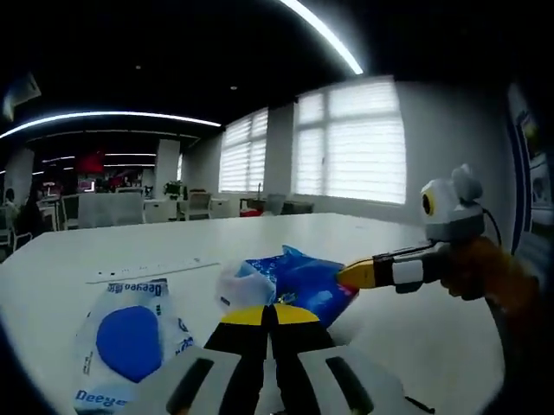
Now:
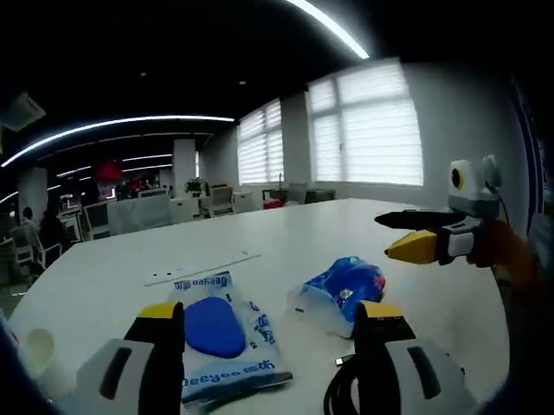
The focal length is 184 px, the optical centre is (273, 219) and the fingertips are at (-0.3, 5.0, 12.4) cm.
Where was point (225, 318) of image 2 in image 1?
[146, 334]
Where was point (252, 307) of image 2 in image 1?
[179, 325]
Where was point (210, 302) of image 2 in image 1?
[136, 311]
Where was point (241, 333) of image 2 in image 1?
[159, 355]
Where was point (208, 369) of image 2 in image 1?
[107, 389]
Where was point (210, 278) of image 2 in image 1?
[144, 284]
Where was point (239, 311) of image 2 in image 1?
[164, 328]
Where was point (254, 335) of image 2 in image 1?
[173, 361]
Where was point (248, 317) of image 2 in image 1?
[171, 337]
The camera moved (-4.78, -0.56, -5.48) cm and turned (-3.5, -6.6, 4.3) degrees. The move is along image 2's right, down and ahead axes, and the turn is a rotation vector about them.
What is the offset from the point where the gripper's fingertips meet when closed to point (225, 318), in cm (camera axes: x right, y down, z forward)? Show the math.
Match in image 1: (146, 334)
Lens distortion: too large to triangulate
Depth ≈ 20.3 cm
Right of the camera ≈ -6.0 cm
Down from the camera ≈ 12.5 cm
Offset = (right, down, depth) - fingertips = (-6.0, 12.5, 20.3) - (-0.3, 5.0, 12.4) = (-5.7, 7.5, 7.9) cm
Between the fingers? no
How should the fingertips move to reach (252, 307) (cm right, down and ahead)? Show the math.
Match in image 1: (179, 325)
Lens distortion: too large to triangulate
Depth ≈ 23.6 cm
Right of the camera ≈ -2.9 cm
Down from the camera ≈ 12.3 cm
Offset = (right, down, depth) - fingertips = (-2.9, 12.3, 23.6) - (-0.3, 5.0, 12.4) = (-2.6, 7.3, 11.2) cm
Between the fingers? no
